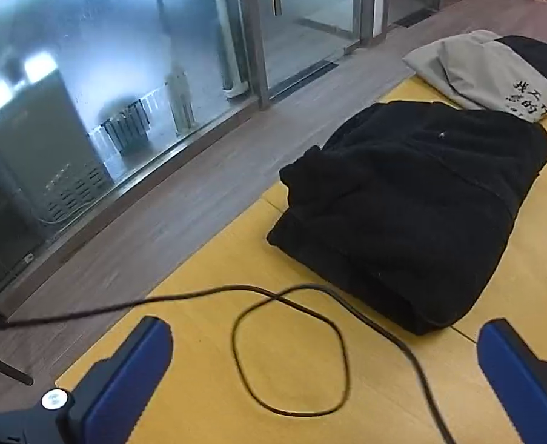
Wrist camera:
camera depth of pixel x=533, y=391 - 6.6 centimetres.
pixel x=218, y=250 depth (from camera) - 39.2 centimetres.
pixel x=346, y=427 vs pixel x=393, y=283 nearer camera - Pixel x=346, y=427.
depth at pixel x=408, y=281 - 32.7 centimetres.
pixel x=453, y=301 depth - 30.9 centimetres.
line length pixel x=346, y=427 to pixel x=218, y=250 - 21.8 centimetres.
pixel x=533, y=391 ↔ pixel x=453, y=301 distance - 26.6 centimetres.
